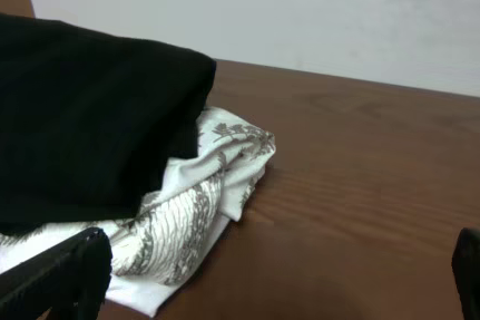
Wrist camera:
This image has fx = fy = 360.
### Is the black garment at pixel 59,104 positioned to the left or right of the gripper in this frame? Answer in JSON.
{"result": "left"}

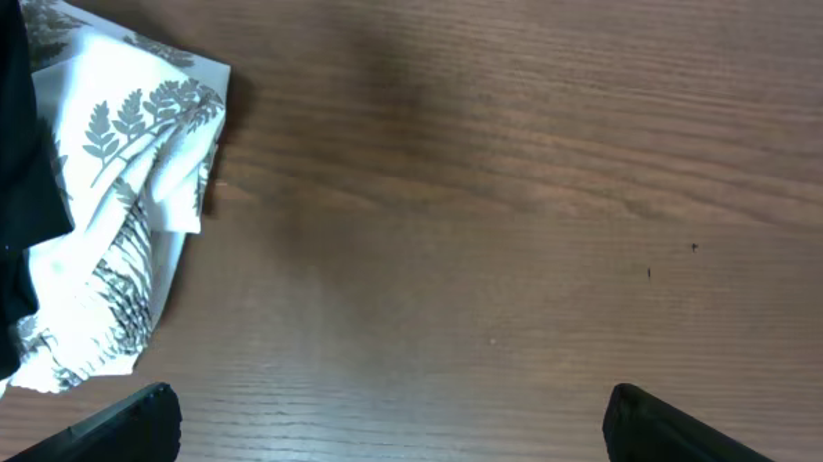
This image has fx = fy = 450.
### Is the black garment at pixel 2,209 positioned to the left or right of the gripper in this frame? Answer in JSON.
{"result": "left"}

